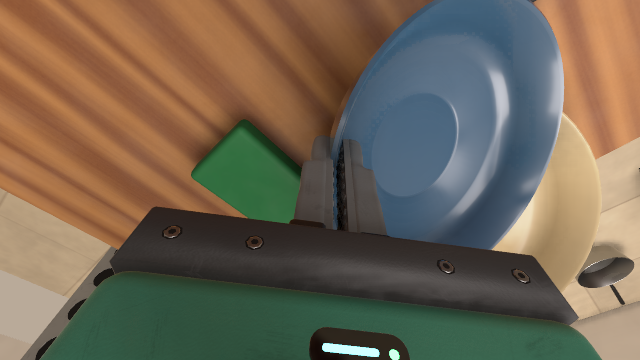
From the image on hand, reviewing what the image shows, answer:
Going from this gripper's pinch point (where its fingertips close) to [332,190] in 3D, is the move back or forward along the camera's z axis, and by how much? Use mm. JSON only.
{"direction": "back", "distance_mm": 47}

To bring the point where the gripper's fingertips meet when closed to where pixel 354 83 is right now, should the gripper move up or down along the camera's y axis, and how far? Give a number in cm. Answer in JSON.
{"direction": "up", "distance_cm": 3.1}

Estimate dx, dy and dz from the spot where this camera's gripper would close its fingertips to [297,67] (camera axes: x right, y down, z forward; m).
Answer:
(-0.028, -0.078, 0.072)

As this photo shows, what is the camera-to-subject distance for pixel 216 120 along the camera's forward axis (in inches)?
10.39

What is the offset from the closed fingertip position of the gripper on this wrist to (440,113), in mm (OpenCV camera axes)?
(82, -34, 49)

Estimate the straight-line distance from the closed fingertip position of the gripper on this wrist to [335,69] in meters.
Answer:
0.11

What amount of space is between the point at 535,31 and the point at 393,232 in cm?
15.9

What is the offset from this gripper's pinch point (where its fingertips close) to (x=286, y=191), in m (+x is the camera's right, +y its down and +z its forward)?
(-0.042, 0.027, 0.116)

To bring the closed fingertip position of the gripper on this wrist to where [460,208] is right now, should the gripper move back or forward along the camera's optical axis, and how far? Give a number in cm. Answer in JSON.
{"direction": "forward", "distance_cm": 8.0}

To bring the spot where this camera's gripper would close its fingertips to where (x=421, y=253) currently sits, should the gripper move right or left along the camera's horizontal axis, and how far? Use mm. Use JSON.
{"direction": "right", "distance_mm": 19}

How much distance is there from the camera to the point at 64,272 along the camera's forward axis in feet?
5.50

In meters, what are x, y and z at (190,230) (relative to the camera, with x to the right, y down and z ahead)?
(-0.033, 0.013, 0.072)

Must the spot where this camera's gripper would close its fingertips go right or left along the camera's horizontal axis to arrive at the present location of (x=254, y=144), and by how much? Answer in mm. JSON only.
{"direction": "left", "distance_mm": 67}

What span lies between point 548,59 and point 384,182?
13.2 centimetres

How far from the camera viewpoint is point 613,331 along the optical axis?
1779mm

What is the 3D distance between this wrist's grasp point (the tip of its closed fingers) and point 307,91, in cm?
10.6

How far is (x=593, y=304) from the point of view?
1815 millimetres

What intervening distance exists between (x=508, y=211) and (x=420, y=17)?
0.18 m

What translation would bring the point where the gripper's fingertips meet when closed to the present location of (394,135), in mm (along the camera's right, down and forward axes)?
(45, -16, 39)

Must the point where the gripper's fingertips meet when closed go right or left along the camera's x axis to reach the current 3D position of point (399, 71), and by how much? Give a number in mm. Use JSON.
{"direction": "right", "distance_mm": 42}
